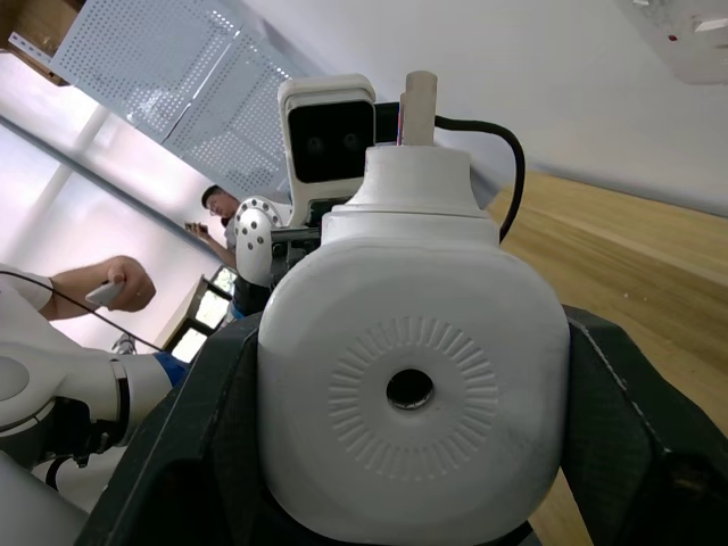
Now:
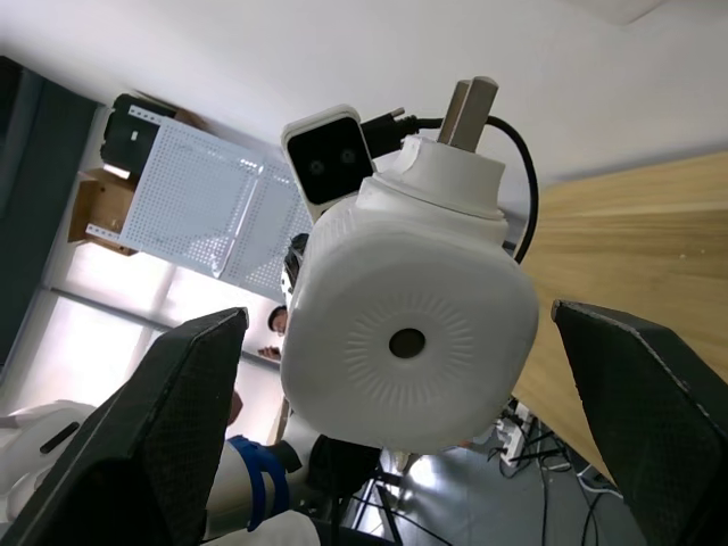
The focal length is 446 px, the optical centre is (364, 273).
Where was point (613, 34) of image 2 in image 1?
[663, 73]
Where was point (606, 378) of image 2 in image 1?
on the gripper
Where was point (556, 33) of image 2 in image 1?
[610, 47]
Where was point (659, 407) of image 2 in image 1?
on the gripper
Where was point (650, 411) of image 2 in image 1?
on the gripper
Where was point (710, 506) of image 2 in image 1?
on the gripper
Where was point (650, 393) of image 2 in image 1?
on the gripper
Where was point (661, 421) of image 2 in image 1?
on the gripper
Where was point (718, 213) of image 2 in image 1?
[671, 269]
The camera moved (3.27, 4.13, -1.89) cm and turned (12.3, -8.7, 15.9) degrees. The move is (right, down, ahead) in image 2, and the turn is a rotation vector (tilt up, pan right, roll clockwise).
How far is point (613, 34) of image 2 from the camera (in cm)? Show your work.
Same point in image 1: (663, 73)
Lens distortion: small
Corrected for the turn = (663, 73) rotated by (-12.3, 8.7, -15.9) degrees = (680, 82)
Disparity in x = 680 - 613 = 67 px
Pixels from centre = 680 - 364 = 316 px
Depth = (focal length × move right - pixels from centre × move ahead) / disparity = (446 × 3.27 - 316 × (-1.89)) / 67 = (1458.42 - (-597.24)) / 67 = 2055.66 / 67 = 30.7 cm
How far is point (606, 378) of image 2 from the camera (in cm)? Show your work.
Same point in image 1: it moves with the camera, so can't triangulate
Estimated depth ≈ 8.1 cm
